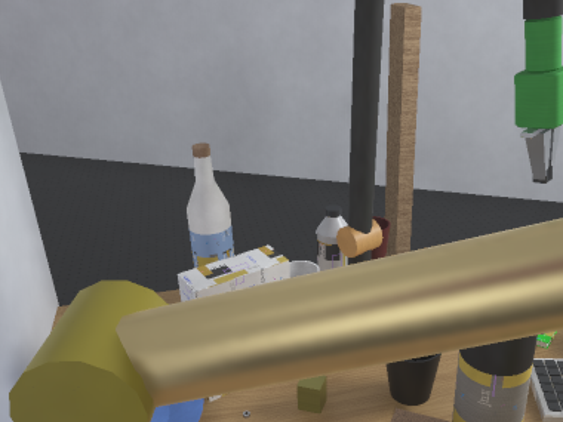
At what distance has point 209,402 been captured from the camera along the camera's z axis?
0.886 m

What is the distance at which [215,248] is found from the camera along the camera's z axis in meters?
1.077

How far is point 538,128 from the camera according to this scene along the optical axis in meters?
0.691

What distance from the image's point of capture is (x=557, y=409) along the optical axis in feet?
2.620

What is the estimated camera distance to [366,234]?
1067mm

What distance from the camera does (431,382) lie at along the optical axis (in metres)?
0.838

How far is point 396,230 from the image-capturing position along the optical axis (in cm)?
275.6

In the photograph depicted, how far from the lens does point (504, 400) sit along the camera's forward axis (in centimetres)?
68.3

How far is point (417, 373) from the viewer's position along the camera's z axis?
2.666 ft
